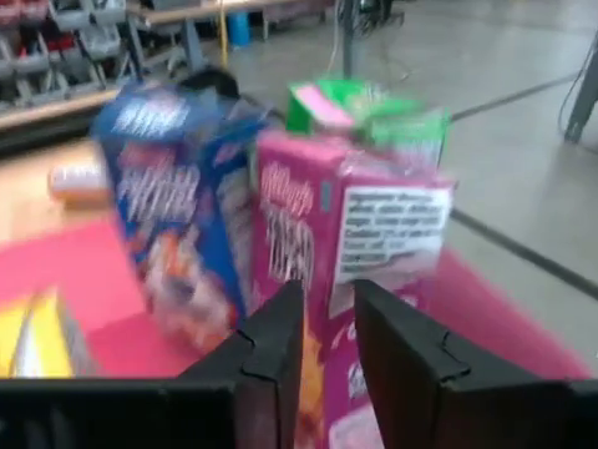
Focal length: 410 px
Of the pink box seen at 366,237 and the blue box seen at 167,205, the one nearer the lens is the pink box.
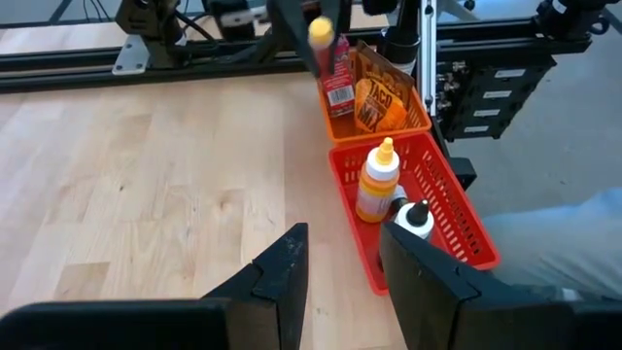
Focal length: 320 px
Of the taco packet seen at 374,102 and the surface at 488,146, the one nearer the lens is the taco packet seen at 374,102.
